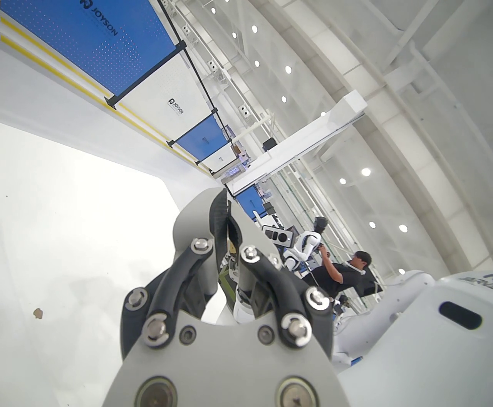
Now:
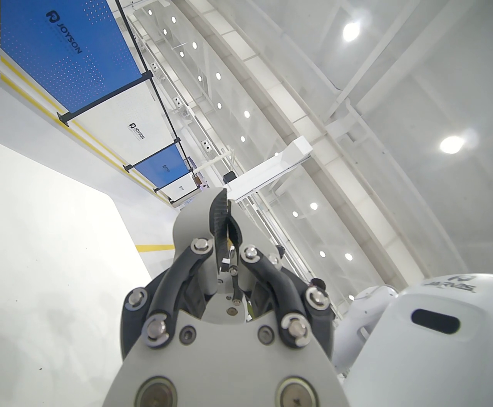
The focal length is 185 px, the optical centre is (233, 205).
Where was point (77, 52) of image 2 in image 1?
[114, 35]
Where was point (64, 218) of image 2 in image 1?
[130, 205]
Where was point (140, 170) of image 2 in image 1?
[181, 145]
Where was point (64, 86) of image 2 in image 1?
[107, 70]
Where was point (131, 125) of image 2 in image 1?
[170, 101]
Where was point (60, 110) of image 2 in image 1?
[106, 94]
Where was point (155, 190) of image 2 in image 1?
[196, 163]
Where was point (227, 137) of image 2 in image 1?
[266, 99]
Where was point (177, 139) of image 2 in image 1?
[214, 110]
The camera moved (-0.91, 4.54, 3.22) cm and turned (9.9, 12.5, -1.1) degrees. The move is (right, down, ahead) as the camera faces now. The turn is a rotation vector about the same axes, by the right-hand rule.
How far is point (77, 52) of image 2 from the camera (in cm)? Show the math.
Same point in image 1: (114, 35)
Lens distortion: too large to triangulate
Depth ≈ 151.7 cm
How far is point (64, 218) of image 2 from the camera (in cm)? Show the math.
Same point in image 1: (130, 205)
Lens distortion: too large to triangulate
Depth ≈ 41.6 cm
